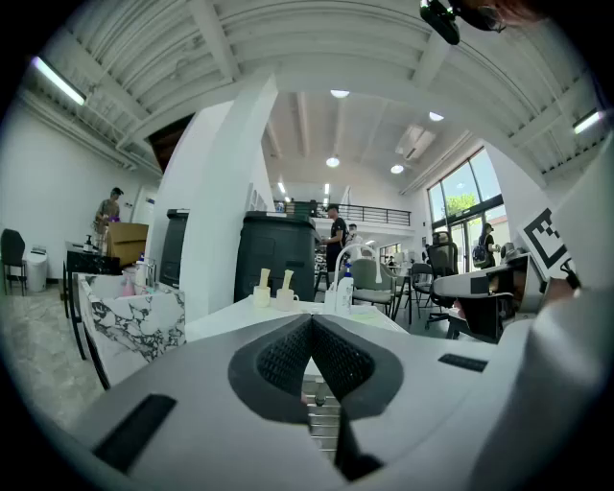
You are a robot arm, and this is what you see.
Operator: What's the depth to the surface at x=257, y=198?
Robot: 2.41 m
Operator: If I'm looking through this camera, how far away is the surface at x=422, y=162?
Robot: 4.55 m
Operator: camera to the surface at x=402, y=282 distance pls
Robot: 1.47 m
